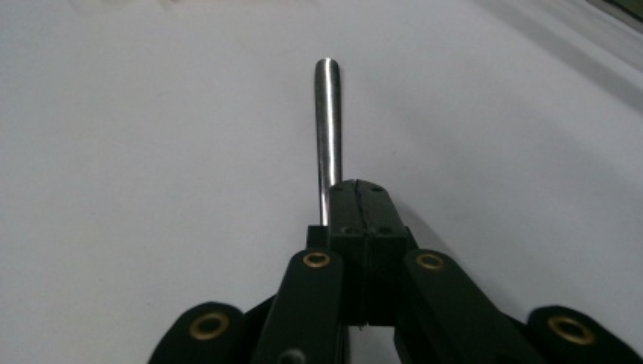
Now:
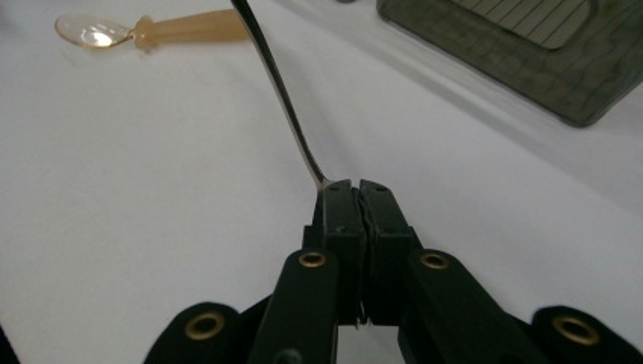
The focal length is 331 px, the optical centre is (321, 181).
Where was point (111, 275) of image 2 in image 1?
[107, 345]
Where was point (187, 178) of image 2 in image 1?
[218, 202]
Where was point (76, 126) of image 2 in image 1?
[75, 105]
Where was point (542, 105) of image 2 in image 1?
out of view
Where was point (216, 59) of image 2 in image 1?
[265, 15]
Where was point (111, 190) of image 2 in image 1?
[114, 209]
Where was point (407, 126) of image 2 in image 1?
[564, 150]
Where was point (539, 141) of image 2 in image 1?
out of view
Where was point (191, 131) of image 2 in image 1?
[227, 126]
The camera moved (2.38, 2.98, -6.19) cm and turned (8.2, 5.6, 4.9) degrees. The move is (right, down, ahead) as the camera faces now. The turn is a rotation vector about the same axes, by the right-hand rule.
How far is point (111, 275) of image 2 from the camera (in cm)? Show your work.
Same point in image 1: (107, 345)
Lens distortion: small
Corrected for the turn = (107, 345) rotated by (-8.2, -5.6, -4.9) degrees = (54, 448)
Shift in y = 448 − 275 = 173 px
Pixels from centre = 448 − 181 = 267 px
Depth = (focal length × move down − pixels from centre × move ahead) ÷ shift = (331 × 2.98 − 267 × (-6.19)) ÷ 173 = (986.38 − (-1652.73)) ÷ 173 = 2639.11 ÷ 173 = 15.3 cm
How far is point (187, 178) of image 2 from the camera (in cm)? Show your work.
Same point in image 1: (218, 202)
Lens distortion: small
Corrected for the turn = (218, 202) rotated by (-8.2, -5.6, -4.9) degrees = (183, 263)
Shift in y = 263 − 178 = 85 px
Pixels from centre = 263 − 181 = 82 px
Depth = (focal length × move down − pixels from centre × move ahead) ÷ shift = (331 × 2.98 − 82 × (-6.19)) ÷ 85 = (986.38 − (-507.58)) ÷ 85 = 1493.96 ÷ 85 = 17.6 cm
